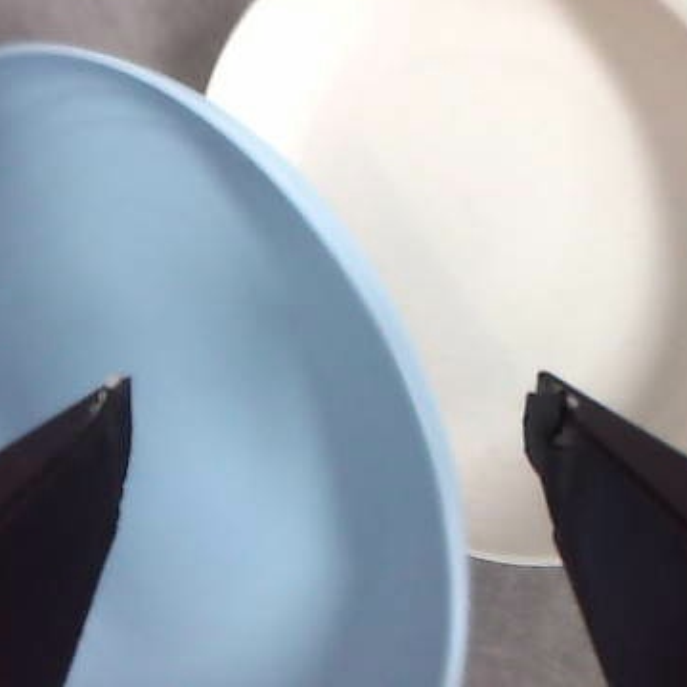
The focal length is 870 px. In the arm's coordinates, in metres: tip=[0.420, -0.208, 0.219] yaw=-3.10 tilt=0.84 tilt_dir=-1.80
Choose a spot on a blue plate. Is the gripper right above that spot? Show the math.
Blue plate: at (73, 226)
Going straight down, the gripper lands at: (212, 506)
Offset right in the image ≈ -0.043 m
Offset up in the image ≈ 0.068 m
Image right, in the arm's axes = (cos(yaw), sin(yaw)) = (cos(-3.10), sin(-3.10)) = (-0.999, -0.042)
Image up, in the arm's axes = (-sin(yaw), cos(yaw)) = (0.042, -0.999)
Move = offset right * image right + offset up * image up = -0.043 * (-0.999, -0.042) + 0.068 * (0.042, -0.999) = (0.046, -0.066) m
New position = tip + move = (0.420, -0.208) + (0.046, -0.066) = (0.466, -0.274) m
Distance to move = sqrt(0.046^2 + (-0.066)^2) = 0.080 m
Lined up (within 0.02 m)? 0.080 >= 0.02, so no
